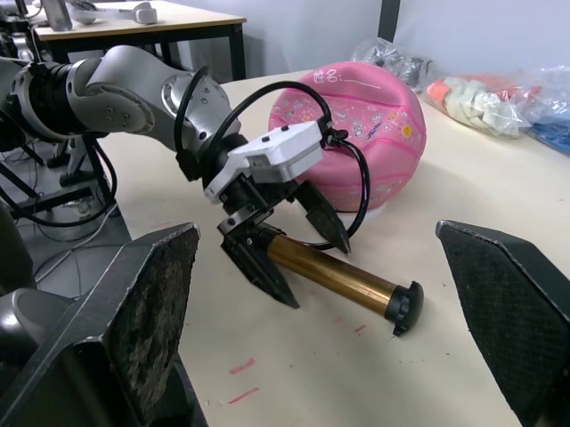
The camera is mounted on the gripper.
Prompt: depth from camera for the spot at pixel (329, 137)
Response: Roughly 35.4 centimetres

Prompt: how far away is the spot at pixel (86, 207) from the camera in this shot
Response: Roughly 148.1 centimetres

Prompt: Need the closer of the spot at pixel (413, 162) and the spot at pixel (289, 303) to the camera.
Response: The spot at pixel (289, 303)

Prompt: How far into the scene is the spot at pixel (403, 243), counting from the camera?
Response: Roughly 36.5 centimetres

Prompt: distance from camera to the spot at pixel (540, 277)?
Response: Roughly 6.5 centimetres

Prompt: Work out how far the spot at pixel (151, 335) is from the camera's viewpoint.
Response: Roughly 6.9 centimetres

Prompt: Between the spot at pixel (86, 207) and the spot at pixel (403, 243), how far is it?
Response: Roughly 148.3 centimetres

